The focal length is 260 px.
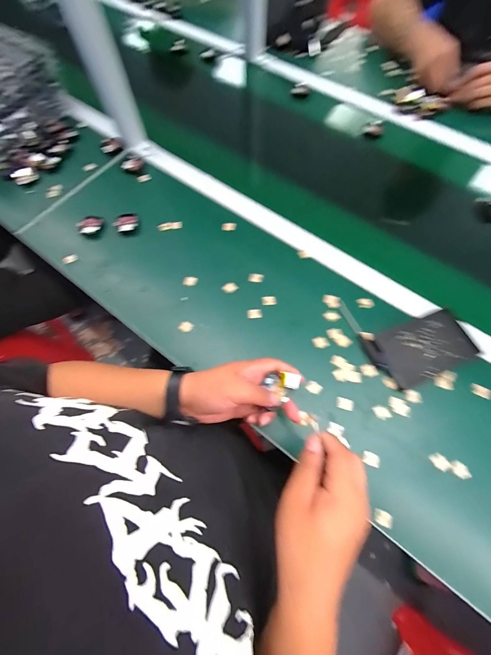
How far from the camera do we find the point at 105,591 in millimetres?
162

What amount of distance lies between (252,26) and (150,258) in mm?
683

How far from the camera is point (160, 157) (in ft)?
1.92

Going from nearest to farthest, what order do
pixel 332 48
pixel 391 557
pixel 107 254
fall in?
1. pixel 107 254
2. pixel 332 48
3. pixel 391 557

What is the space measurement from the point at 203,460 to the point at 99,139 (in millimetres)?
706

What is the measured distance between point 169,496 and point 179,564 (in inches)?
2.06

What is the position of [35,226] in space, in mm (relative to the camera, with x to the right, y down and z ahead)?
(-410, -197, 512)

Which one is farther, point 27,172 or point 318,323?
point 27,172

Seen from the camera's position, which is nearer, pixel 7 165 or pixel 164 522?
pixel 164 522

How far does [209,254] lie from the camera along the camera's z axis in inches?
19.33

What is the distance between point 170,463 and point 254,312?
258mm

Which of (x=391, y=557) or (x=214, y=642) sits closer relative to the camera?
(x=214, y=642)

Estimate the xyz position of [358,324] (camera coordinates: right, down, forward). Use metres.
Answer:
(0.187, -0.006, 0.435)

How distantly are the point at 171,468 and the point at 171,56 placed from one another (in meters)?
1.09

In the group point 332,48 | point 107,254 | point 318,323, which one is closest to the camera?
point 318,323

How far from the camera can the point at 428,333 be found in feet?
1.35

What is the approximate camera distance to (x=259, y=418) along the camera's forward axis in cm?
32.7

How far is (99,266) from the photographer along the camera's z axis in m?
0.50

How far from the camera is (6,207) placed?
0.53 m

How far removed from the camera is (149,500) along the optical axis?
8.76 inches

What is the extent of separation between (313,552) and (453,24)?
4.021 ft

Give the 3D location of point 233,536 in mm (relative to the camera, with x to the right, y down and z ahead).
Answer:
(-12, 214, 269)

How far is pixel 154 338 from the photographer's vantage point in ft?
1.43
